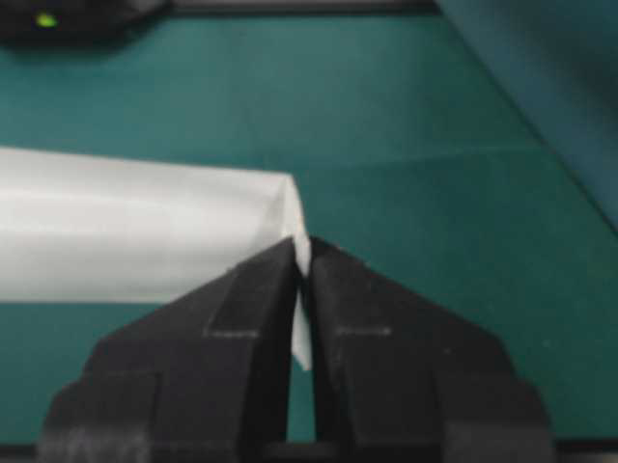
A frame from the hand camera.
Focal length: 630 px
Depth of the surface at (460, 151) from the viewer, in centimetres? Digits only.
44.3

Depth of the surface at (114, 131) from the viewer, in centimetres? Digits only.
41.8

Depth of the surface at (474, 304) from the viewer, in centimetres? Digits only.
33.8

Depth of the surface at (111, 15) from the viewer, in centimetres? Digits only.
50.2

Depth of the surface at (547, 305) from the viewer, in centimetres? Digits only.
34.2

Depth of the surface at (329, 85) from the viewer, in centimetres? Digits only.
49.0

